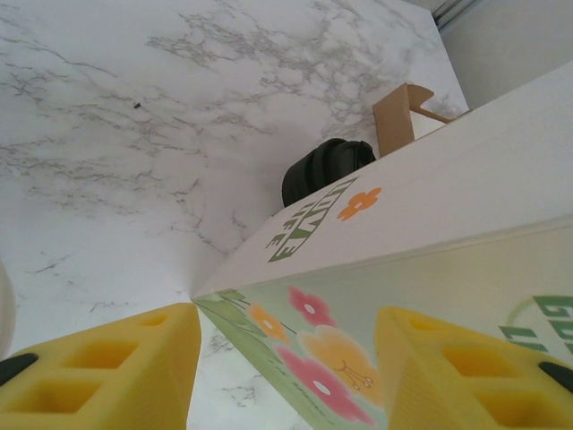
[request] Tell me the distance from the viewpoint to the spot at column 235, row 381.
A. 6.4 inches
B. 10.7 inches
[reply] B
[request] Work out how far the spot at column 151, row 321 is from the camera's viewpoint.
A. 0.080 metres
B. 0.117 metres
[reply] A
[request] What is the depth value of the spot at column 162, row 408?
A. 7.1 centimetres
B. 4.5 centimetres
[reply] A
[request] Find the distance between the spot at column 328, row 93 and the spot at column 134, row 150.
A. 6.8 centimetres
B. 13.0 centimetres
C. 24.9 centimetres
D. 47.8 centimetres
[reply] C
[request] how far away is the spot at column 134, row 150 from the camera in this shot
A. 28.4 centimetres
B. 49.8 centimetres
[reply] A
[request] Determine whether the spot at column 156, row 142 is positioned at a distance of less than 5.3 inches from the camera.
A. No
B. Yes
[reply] A
